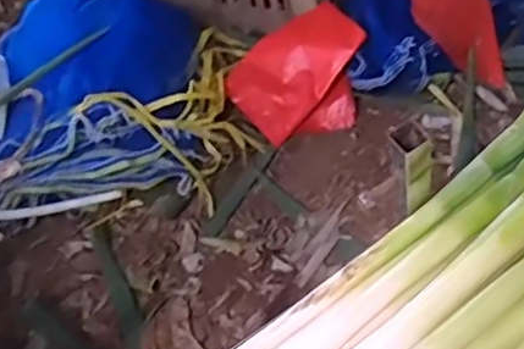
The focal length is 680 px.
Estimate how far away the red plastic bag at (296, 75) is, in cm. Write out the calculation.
Edges: (253, 126), (360, 26)
True size: about 22.7 cm
Size in pixels = sqrt((360 - 253)^2 + (126 - 26)^2) = 146 px
Depth = focal length * true size / size in pixels = 680 * 22.7 / 146 = 105.7 cm
